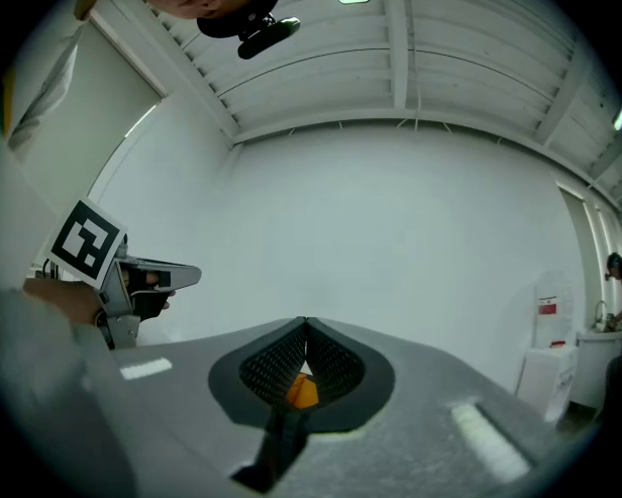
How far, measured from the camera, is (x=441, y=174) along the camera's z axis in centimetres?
82.3

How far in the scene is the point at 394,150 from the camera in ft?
3.265

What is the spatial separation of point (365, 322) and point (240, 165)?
188.5cm

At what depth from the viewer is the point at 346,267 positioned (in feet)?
2.783

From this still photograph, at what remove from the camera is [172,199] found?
1063mm

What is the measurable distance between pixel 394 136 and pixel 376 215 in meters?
0.834

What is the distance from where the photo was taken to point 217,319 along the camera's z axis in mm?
988

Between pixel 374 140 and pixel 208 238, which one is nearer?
pixel 374 140

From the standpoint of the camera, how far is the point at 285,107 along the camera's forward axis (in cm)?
121.8

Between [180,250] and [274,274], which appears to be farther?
[180,250]

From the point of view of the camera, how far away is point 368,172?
3.285 ft

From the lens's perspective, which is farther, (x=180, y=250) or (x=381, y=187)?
(x=180, y=250)

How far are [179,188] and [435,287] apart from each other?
2.098 meters

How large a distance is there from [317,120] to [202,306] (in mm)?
1964

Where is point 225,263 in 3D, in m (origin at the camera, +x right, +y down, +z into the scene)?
(-0.680, 0.115, 1.121)

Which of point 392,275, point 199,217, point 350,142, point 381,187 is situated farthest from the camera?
point 199,217

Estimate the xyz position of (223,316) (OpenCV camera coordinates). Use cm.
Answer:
(-64.0, 50.0, 98.1)

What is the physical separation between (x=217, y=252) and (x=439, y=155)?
78.41 inches

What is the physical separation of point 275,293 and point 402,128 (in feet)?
5.676

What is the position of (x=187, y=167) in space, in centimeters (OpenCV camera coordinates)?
(-121.2, -79.5, 113.4)

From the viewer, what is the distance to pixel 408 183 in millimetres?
886

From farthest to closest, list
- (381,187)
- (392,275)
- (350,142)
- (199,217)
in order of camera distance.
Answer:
(199,217)
(350,142)
(381,187)
(392,275)

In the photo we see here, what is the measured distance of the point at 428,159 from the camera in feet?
2.909
